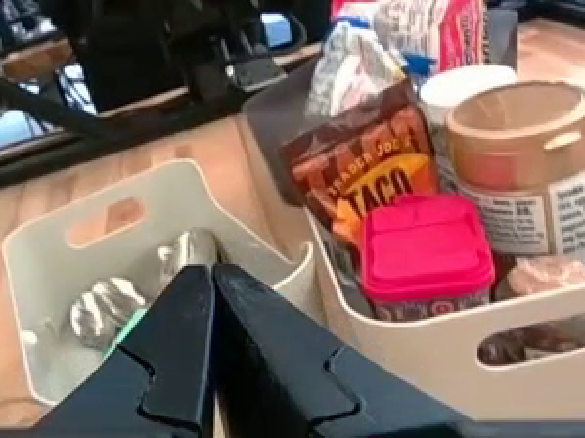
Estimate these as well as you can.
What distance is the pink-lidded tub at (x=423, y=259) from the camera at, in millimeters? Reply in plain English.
Depth: 258mm.
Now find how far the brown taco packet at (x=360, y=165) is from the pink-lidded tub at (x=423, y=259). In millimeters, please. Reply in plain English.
It's about 74mm.
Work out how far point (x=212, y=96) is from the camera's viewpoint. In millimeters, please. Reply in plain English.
The depth is 716mm.
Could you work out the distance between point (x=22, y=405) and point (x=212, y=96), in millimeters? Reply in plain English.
They're about 439mm apart.
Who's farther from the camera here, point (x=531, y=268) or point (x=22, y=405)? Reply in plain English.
That's point (x=22, y=405).
